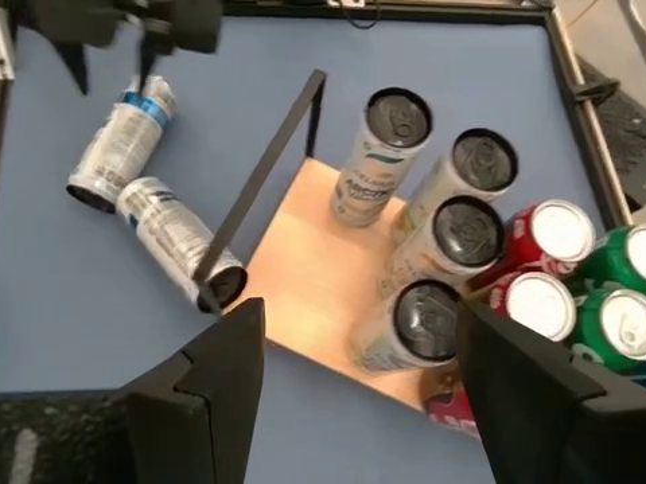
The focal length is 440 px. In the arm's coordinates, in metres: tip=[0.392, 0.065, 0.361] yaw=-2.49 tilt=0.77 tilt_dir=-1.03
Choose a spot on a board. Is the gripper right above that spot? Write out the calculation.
Board: pixel (311, 256)
Going straight down, the gripper lands at: (297, 402)
Offset right in the picture ≈ 0.009 m
Offset up in the picture ≈ 0.139 m
Picture right, in the arm's axes = (cos(yaw), sin(yaw)) = (cos(-2.49), sin(-2.49)) = (-0.795, -0.606)
Picture up, in the arm's axes = (-sin(yaw), cos(yaw)) = (0.606, -0.795)
Move = offset right * picture right + offset up * picture up = 0.009 * (-0.795, -0.606) + 0.139 * (0.606, -0.795) = (0.077, -0.116) m
Target = tip + move = (0.392, 0.065) + (0.077, -0.116) = (0.469, -0.051) m
Length of the move = sqrt(0.077^2 + (-0.116)^2) = 0.139 m
Lined up (within 0.02 m)? 0.139 >= 0.02, so no
